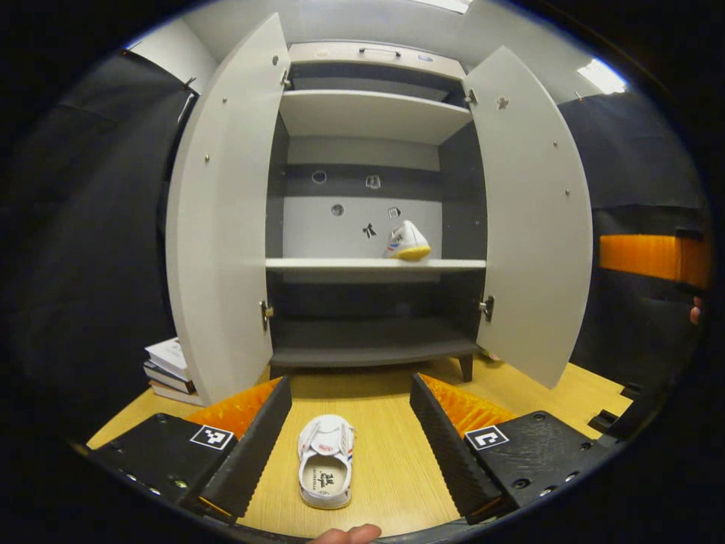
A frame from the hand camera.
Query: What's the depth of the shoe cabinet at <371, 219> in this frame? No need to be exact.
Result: 68 centimetres
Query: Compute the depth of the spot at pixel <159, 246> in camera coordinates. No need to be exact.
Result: 65 centimetres
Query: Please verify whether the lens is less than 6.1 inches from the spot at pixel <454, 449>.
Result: yes
